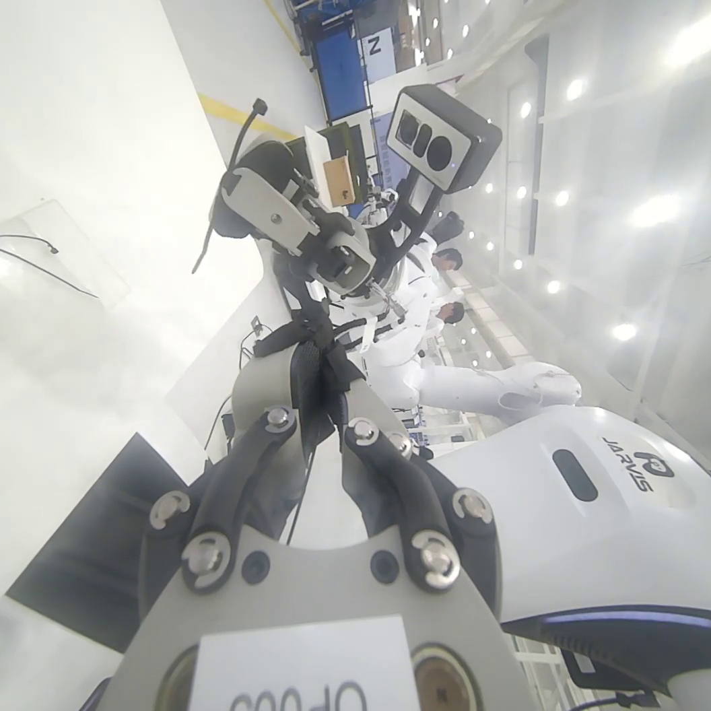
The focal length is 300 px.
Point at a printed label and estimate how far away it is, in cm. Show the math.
Pixel: (299, 662)
Opposite edges: (194, 663), (411, 663)
Span in pixels = 411 - 194 = 217 px
Actual span ~ 3.4 cm
Depth = focal length * actual span / span in pixels = 300 * 3.4 / 217 = 4.7 cm
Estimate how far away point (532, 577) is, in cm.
33.1
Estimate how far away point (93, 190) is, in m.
0.34
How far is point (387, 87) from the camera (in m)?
5.31
